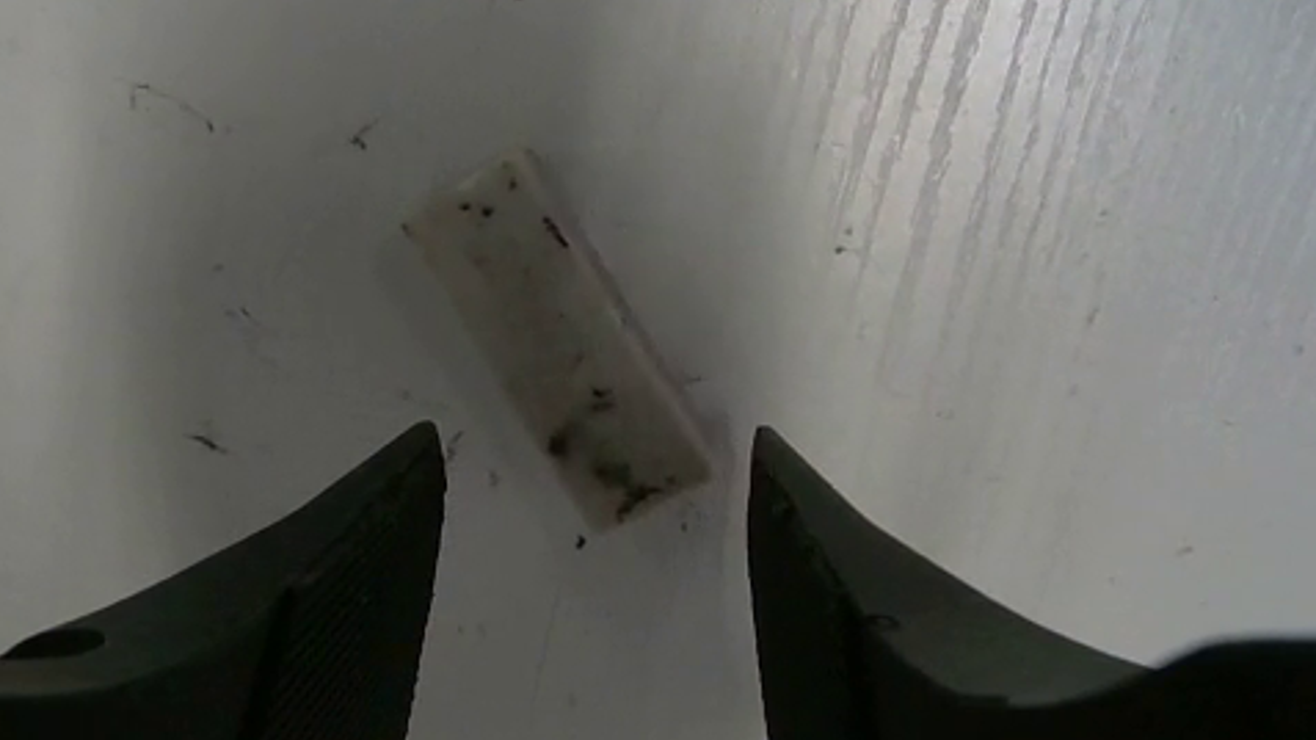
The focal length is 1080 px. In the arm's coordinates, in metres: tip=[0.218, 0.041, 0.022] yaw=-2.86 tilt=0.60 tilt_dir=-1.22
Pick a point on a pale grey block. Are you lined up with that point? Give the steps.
Pale grey block: at (564, 335)
Going straight down, the gripper lands at: (591, 439)
Error right in the image ≈ -0.003 m
Error up in the image ≈ 0.014 m
Image right, in the arm's axes = (cos(yaw), sin(yaw)) = (cos(-2.86), sin(-2.86)) = (-0.961, -0.278)
Image up, in the arm's axes = (-sin(yaw), cos(yaw)) = (0.278, -0.961)
Move = error right · image right + error up · image up = -0.003 · (-0.961, -0.278) + 0.014 · (0.278, -0.961) = (0.007, -0.013) m
New position = tip + move = (0.218, 0.041) + (0.007, -0.013) = (0.225, 0.028) m
Length of the move = √(0.007² + (-0.013)²) = 0.015 m
Lined up (within 0.02 m)? 0.015 < 0.02, so yes
